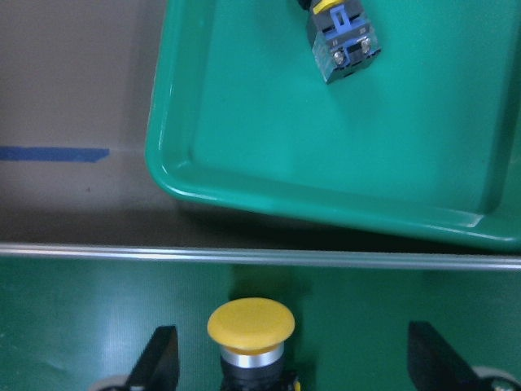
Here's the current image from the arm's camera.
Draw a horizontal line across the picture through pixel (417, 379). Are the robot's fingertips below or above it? Above.
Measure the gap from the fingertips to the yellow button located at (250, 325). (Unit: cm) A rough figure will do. 3 centimetres.
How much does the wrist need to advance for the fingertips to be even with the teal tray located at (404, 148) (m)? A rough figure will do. 0.10 metres.
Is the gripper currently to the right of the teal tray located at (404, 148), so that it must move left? No.
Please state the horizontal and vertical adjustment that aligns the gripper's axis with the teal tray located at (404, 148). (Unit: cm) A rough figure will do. 8 centimetres to the right, 8 centimetres up.
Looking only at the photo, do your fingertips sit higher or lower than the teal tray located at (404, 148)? Lower.
